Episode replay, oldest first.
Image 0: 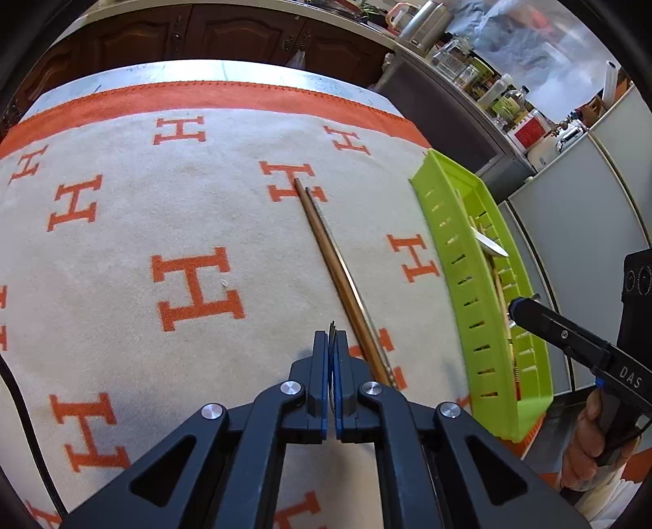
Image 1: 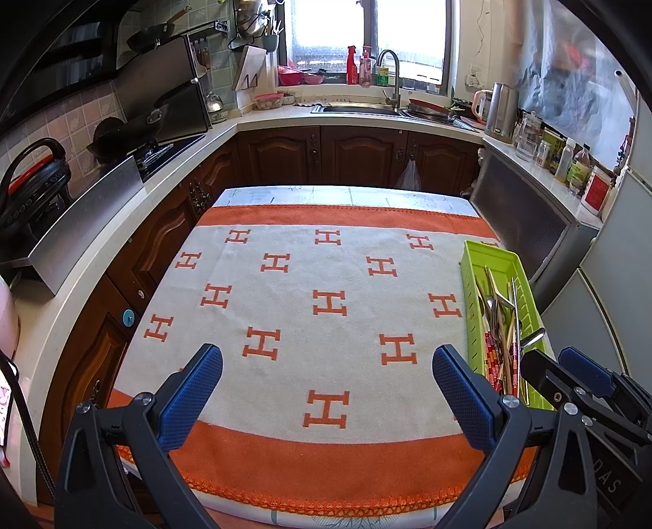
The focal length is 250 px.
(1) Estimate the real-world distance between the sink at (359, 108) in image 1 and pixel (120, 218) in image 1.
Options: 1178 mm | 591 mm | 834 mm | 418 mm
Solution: 1178 mm
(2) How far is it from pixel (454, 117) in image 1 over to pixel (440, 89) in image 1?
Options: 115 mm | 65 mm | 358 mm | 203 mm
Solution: 358 mm
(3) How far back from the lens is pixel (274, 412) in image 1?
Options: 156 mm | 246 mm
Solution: 246 mm
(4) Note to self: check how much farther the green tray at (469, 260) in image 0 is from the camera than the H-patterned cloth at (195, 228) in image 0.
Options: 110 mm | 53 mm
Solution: 53 mm
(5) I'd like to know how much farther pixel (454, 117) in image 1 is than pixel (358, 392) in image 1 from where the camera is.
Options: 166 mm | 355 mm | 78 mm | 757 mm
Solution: 757 mm
